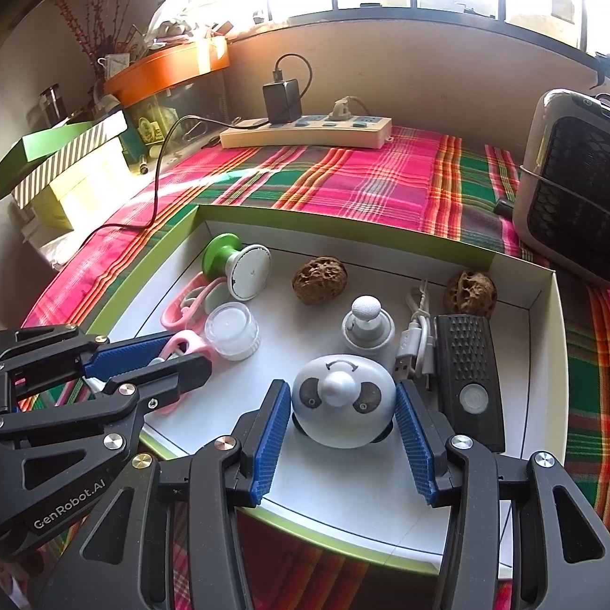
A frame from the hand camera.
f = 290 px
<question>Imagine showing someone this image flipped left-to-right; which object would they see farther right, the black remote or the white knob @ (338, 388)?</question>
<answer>the white knob</answer>
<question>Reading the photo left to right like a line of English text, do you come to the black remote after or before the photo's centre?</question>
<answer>after</answer>
